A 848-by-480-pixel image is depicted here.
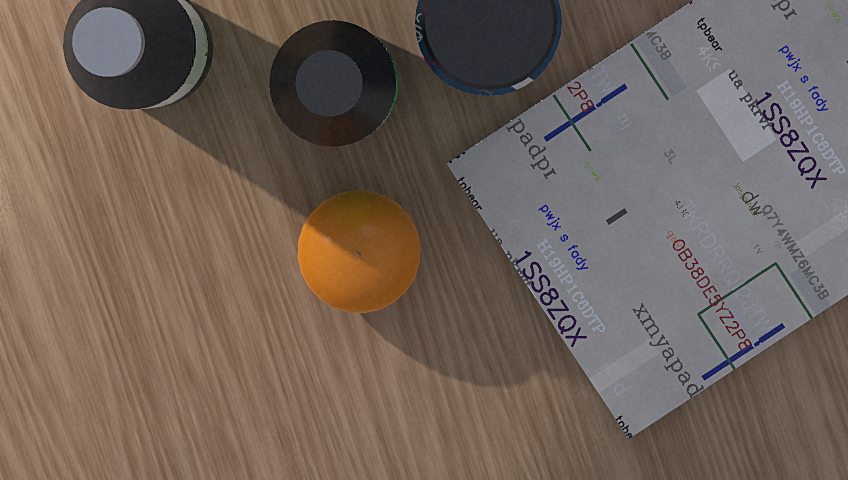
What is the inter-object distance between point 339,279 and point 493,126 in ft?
0.393

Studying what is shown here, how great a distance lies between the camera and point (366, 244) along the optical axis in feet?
4.993

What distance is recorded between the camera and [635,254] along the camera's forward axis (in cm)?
156.9

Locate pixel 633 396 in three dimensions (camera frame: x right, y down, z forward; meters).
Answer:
(0.106, 0.079, 1.572)

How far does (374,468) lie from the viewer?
1.584 meters

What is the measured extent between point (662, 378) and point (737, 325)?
4.6 cm

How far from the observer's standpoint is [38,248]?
1.579 meters

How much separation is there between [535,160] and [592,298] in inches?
2.98

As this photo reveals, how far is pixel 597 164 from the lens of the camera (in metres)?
1.566

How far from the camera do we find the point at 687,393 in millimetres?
1572

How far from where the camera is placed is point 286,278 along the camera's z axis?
1.579 meters

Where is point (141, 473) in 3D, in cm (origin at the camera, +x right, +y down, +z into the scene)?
(-14.4, 11.9, 158.5)

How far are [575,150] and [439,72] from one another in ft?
0.429

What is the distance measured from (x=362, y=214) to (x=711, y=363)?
7.74 inches

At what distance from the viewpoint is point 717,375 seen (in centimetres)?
157.1

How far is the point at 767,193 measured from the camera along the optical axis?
5.141ft

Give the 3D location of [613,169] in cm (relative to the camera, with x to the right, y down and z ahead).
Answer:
(9.6, -3.6, 156.6)

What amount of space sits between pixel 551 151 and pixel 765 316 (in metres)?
0.137
